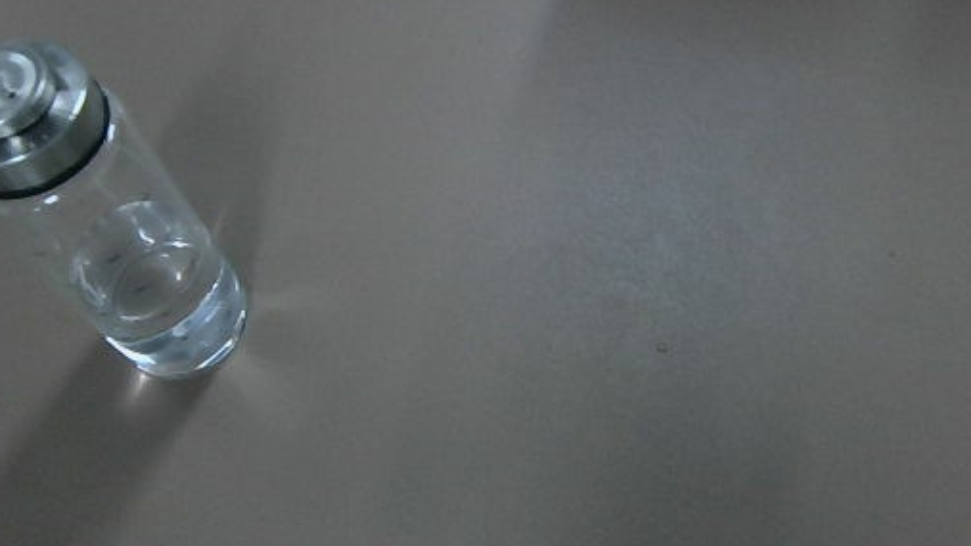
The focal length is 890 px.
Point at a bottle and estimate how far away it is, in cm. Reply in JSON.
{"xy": [45, 148], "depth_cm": 27.0}
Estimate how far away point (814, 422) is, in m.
0.39
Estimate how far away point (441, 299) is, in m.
0.42
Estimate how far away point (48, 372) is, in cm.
40.8
